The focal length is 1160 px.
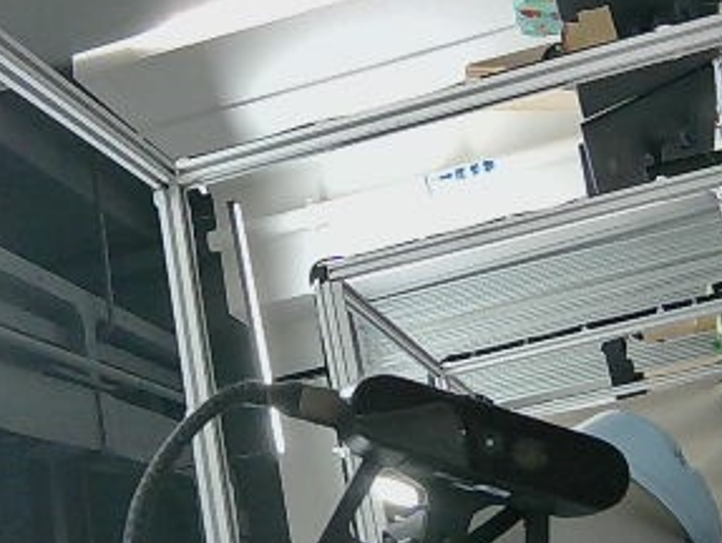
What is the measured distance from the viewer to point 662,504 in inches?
18.63

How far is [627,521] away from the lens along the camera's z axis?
44.2cm

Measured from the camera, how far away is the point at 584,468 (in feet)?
1.111

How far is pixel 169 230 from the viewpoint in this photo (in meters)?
1.546

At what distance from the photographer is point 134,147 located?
1471 millimetres

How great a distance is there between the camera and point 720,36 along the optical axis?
1.400 meters

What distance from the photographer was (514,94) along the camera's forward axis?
145.6 centimetres

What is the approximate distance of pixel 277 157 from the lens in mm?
1531
